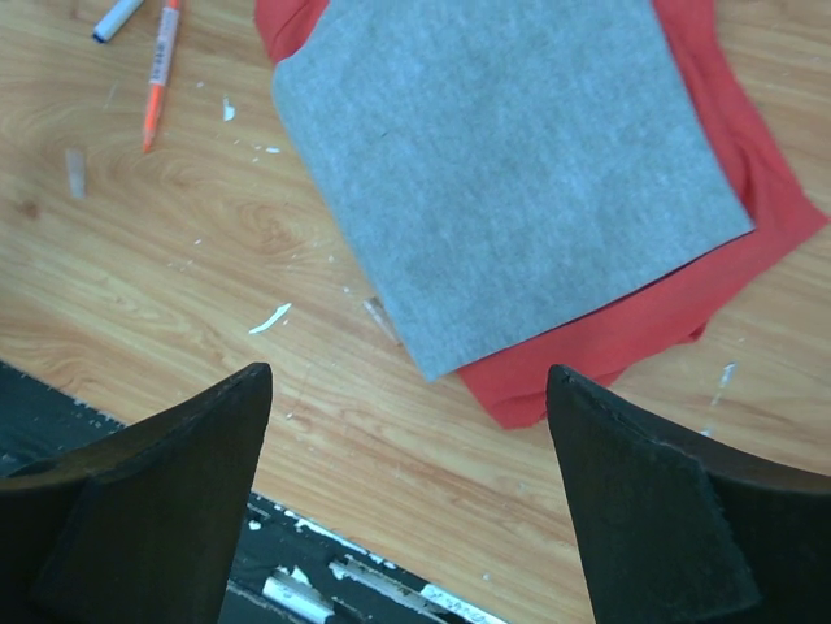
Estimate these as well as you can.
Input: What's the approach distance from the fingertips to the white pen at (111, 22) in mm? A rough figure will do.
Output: Around 280 millimeters
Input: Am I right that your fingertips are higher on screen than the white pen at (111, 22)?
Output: No
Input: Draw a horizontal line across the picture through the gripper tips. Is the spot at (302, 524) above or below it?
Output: Below
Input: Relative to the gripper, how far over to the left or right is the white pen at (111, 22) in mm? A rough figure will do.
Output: Left 195 millimeters
